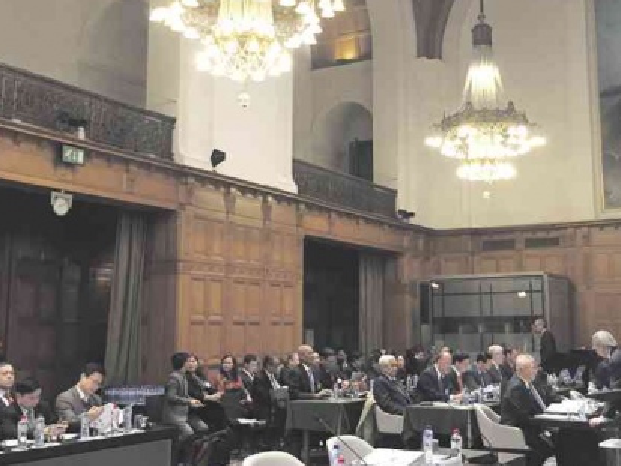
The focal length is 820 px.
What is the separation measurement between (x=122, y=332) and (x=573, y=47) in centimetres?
1107

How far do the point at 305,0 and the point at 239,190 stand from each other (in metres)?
5.91

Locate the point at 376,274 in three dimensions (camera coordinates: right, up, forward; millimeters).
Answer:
(1377, -857, 16990)

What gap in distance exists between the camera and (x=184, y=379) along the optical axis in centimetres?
921

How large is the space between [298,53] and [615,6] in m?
6.97

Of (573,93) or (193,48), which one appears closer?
(193,48)

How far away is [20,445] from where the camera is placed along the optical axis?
5.97m

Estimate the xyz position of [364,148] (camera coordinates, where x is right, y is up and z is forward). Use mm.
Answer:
(1312, 2055, 19737)

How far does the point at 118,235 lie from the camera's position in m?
11.4

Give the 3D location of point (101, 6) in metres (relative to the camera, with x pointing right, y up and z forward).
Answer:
(-3.50, 3.80, 13.94)

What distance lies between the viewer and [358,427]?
368 inches

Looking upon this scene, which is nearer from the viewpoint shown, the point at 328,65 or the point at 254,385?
the point at 254,385

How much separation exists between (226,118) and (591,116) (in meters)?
8.27

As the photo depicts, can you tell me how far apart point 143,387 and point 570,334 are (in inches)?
362

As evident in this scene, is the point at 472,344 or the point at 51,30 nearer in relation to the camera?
the point at 51,30

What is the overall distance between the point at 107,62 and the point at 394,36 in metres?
6.16

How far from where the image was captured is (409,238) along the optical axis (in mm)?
17157

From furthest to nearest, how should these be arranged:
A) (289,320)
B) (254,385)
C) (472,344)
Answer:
(472,344) → (289,320) → (254,385)

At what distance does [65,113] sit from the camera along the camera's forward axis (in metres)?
9.97

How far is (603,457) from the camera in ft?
25.5

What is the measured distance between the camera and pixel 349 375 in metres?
13.1

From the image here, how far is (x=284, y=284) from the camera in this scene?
43.9 feet

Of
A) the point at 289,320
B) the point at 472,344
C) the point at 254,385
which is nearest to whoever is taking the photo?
the point at 254,385
